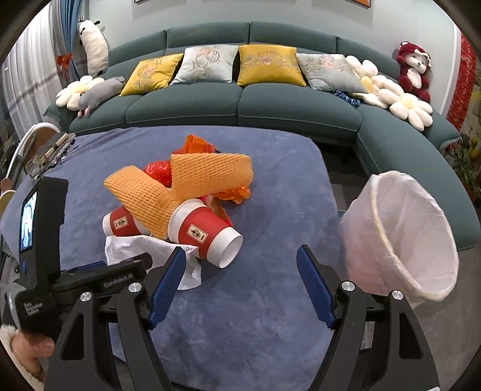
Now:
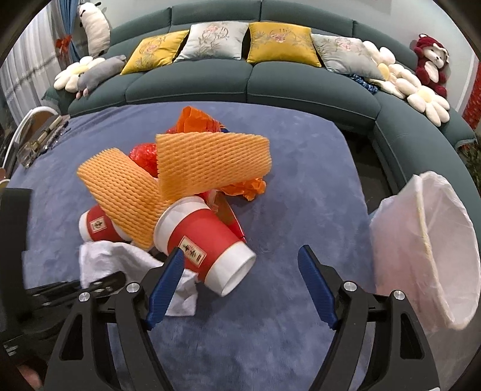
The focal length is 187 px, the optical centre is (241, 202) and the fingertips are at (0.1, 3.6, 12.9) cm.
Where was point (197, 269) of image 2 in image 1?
[201, 246]
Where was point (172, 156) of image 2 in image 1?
[182, 169]
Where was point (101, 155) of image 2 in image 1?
[122, 170]
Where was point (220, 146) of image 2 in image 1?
[214, 162]
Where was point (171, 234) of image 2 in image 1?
[181, 224]
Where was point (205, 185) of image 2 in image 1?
[204, 190]
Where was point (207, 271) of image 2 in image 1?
[208, 248]
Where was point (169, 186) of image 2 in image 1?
[180, 191]
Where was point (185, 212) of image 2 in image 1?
[191, 209]
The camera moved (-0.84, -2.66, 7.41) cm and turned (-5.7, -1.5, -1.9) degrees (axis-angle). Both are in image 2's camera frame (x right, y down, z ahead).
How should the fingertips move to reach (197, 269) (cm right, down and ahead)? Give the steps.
In image 1: (201, 246)
Lens distortion: small
Corrected for the turn = (201, 246) rotated by (5.7, 1.5, 1.9) degrees = (206, 225)
Shift in y = 225 - 269 = -44 px
Pixels from centre = 225 - 202 = 23 px
Depth = (focal length × move down - pixels from centre × move ahead) / shift = (187 × (-2.66) - 23 × 7.41) / (-44) = (-497.42 - 170.43) / (-44) = -667.85 / (-44) = 15.2 cm
Right of the camera ≈ -3.9 cm
Down from the camera ≈ 5.8 cm
From the fingertips = (right, down, depth) - fingertips = (-3.9, 5.8, 15.2) - (0.1, 3.6, 12.9) = (-4.0, 2.2, 2.3) cm
Between the fingers? no
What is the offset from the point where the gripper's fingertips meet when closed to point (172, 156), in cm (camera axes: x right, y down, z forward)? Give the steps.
In image 1: (182, 169)
Lens distortion: too large to triangulate
Depth by eye ≈ 15.0 cm
Right of the camera ≈ -6.0 cm
Down from the camera ≈ -4.0 cm
From the fingertips = (right, down, depth) - fingertips = (-6.0, -4.0, 15.0) - (0.1, 3.6, 12.9) = (-6.1, -7.6, 2.1) cm
Between the fingers? no
